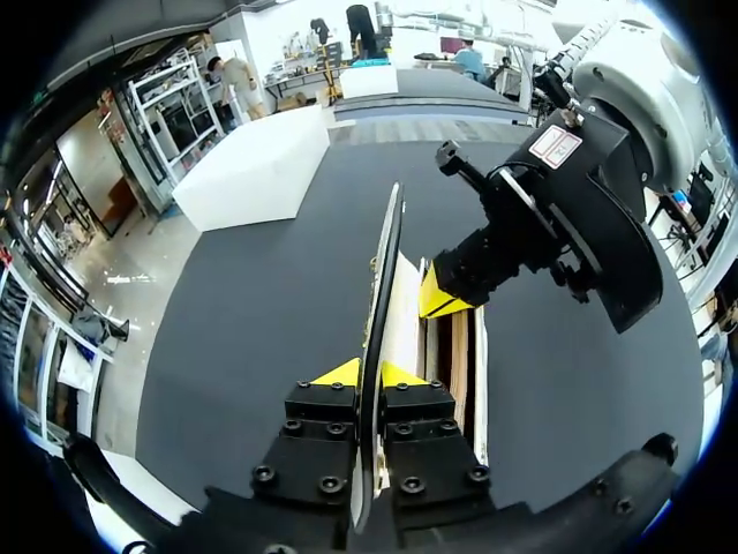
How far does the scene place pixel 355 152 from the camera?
646 mm

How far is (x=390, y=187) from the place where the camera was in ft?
1.690

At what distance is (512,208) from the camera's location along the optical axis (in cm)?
10.9

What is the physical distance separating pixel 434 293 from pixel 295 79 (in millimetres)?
5696

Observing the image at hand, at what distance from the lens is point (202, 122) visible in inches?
103.51

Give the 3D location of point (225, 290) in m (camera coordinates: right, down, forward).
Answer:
(-0.272, 0.029, 0.407)

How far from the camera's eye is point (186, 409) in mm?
271

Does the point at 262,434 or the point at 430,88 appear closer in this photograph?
the point at 262,434

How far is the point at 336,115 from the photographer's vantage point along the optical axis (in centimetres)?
99.7

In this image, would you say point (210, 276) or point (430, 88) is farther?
point (430, 88)

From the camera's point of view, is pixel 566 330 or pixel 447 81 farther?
pixel 447 81

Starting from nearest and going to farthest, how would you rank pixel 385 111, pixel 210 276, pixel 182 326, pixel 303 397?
1. pixel 303 397
2. pixel 182 326
3. pixel 210 276
4. pixel 385 111

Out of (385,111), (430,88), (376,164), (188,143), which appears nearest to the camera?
(376,164)

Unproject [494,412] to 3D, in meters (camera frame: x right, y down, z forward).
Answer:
(0.153, 0.168, 0.235)

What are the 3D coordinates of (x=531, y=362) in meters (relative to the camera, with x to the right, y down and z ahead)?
(0.219, 0.119, 0.261)

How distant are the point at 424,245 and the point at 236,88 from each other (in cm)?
444.2

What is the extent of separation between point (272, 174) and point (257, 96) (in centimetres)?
414.8

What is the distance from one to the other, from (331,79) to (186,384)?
526.9 centimetres

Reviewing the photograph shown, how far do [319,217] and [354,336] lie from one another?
0.269 meters

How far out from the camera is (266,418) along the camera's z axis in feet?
0.872

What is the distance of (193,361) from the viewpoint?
32.3 cm

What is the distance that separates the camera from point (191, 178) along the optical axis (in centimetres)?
43.5

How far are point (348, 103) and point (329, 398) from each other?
137.7 cm
